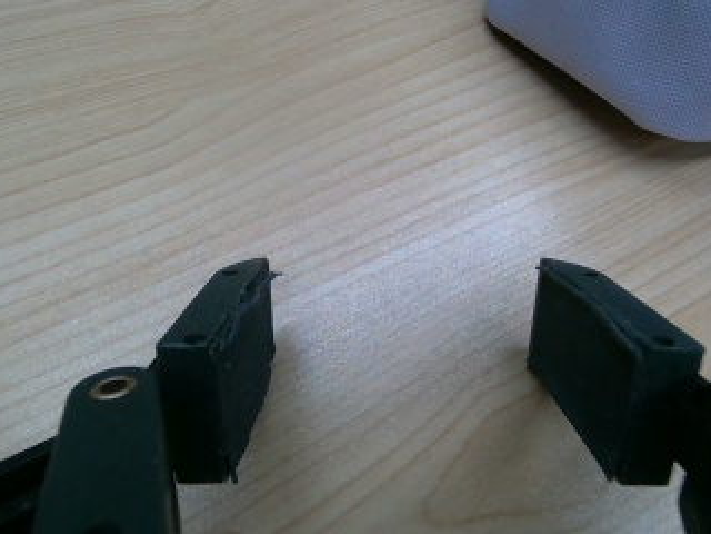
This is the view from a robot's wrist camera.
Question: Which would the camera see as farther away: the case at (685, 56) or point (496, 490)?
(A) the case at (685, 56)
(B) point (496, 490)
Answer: (A)

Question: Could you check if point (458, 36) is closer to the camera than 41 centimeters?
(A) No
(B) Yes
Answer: (B)

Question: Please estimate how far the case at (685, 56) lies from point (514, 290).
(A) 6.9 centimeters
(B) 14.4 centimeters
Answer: (A)

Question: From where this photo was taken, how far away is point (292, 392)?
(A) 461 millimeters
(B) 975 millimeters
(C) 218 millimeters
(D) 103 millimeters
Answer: (D)

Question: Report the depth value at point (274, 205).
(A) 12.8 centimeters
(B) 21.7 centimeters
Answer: (A)

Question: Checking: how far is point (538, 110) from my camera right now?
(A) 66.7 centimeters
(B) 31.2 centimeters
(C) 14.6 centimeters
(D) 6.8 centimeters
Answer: (C)

